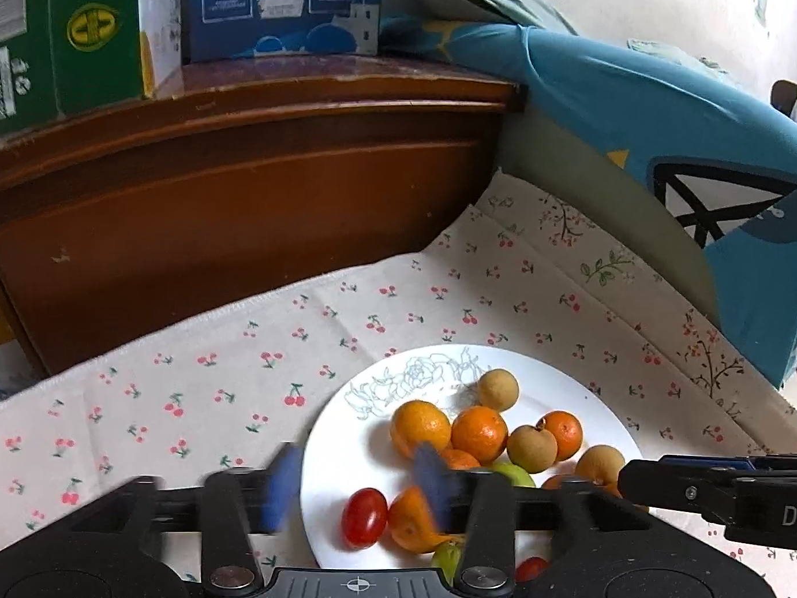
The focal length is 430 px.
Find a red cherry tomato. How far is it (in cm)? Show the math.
Pixel: (363, 517)
Edge pixels: (342, 514), (387, 523)
Span in the image = sqrt((387 - 342)^2 + (523 - 514)^2) = 46 px
Real span: about 2.1 cm
Depth = focal length * real span / span in the image = 430 * 2.1 / 46 = 19.6 cm
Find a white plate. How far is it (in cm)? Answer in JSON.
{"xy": [583, 393], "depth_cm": 26.4}
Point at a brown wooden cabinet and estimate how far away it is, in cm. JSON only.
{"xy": [244, 209], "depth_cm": 31.3}
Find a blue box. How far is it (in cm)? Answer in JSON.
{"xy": [284, 1], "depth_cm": 37.9}
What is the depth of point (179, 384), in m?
0.269
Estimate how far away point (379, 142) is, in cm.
31.9
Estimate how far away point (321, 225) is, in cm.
35.2
